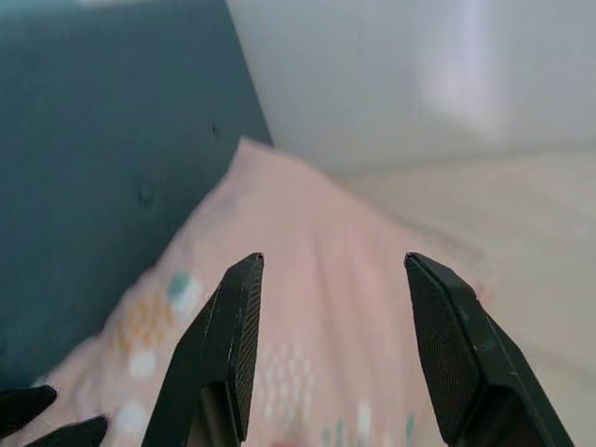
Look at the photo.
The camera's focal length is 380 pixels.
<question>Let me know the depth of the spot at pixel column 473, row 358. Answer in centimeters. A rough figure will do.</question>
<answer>around 7 cm</answer>
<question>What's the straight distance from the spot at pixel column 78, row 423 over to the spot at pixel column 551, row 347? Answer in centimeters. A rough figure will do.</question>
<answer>around 45 cm</answer>
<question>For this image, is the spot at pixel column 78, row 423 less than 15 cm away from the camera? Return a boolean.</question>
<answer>false</answer>
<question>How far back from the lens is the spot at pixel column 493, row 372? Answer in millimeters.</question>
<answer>around 67 mm</answer>
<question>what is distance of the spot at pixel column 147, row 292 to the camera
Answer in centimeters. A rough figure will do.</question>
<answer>around 32 cm</answer>
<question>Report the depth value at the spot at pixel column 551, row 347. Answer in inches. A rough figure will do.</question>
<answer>around 16 in</answer>
